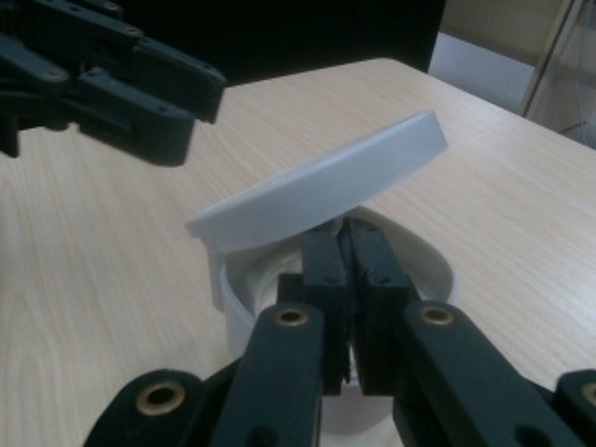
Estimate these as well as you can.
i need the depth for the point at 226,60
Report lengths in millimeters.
1032
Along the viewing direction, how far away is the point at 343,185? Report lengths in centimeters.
9.8
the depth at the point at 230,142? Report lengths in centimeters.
40.5
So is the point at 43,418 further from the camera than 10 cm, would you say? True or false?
true
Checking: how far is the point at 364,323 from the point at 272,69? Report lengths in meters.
1.125
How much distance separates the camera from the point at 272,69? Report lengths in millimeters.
1110
